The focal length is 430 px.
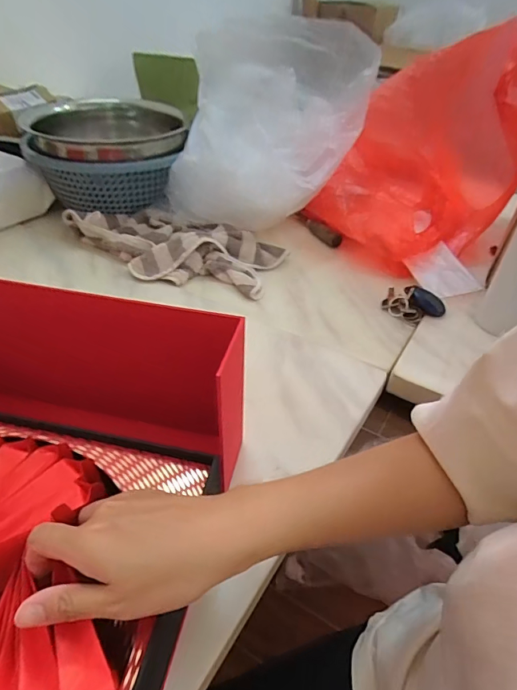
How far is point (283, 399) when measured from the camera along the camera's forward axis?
0.47 m

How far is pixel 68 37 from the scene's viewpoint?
1.33 m

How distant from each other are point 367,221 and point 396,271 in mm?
104

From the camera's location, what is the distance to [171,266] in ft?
2.15

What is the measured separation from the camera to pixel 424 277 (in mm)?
690

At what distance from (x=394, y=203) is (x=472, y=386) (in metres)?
0.59

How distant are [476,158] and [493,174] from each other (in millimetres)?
71

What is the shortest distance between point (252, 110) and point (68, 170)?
0.32 metres

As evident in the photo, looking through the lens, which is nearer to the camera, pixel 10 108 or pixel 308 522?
pixel 308 522

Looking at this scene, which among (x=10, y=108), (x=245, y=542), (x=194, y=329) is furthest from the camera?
(x=10, y=108)

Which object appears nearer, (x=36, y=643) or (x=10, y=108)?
(x=36, y=643)

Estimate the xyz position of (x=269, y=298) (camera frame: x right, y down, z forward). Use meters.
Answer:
(0.017, -0.068, 0.638)

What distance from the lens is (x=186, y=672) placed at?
0.29 m

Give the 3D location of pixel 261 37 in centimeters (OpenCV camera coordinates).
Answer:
(0.6, -51.0, 74.8)

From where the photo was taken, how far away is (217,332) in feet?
1.12

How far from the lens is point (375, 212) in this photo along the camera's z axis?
2.470ft

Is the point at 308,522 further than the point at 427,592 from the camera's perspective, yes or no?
No

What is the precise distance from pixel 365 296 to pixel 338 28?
46.2cm

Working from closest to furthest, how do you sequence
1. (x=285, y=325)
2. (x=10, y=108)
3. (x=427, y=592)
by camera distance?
(x=427, y=592), (x=285, y=325), (x=10, y=108)

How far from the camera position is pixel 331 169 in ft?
2.39

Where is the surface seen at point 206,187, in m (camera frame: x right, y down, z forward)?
(-0.080, -0.244, 0.686)

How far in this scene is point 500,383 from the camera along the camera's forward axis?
9.89 inches

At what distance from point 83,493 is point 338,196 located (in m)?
0.62
